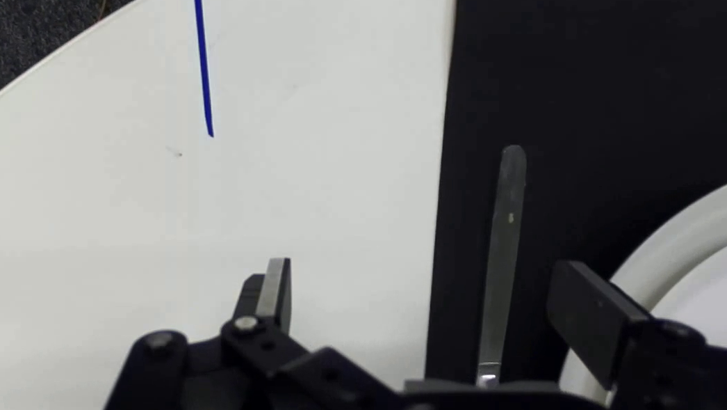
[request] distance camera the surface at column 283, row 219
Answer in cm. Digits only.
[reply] 21.4
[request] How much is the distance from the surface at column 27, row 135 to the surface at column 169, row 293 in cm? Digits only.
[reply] 8.8
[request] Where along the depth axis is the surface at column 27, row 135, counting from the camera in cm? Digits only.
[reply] 18.4
